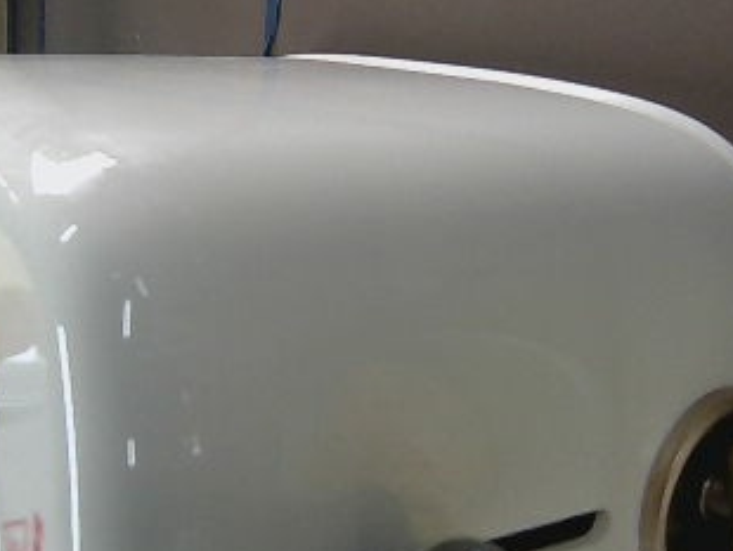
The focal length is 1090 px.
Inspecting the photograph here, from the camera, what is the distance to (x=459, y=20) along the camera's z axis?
0.315m

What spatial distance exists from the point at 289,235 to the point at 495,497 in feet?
0.181

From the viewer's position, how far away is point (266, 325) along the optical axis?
0.155 m

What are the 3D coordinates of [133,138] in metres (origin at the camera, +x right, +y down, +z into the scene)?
(-0.036, -0.021, 0.168)

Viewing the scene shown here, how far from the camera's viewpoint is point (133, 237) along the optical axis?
0.151 metres

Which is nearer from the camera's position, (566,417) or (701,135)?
(566,417)

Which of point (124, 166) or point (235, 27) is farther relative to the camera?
point (235, 27)

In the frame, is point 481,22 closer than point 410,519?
No

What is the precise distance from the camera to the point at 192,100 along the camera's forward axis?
194mm

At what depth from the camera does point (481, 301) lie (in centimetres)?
17.5

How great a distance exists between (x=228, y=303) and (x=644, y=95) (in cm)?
14.9

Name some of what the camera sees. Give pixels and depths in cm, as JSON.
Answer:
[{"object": "round dial", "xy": [719, 493], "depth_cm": 20.3}]

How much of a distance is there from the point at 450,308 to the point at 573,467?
38mm

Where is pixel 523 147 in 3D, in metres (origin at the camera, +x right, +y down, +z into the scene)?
(0.029, -0.024, 0.203)

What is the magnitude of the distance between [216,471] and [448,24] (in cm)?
20.2

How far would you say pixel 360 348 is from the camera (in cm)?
16.2

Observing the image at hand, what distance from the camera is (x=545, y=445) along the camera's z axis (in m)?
0.182

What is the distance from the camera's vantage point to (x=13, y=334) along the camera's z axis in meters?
0.158
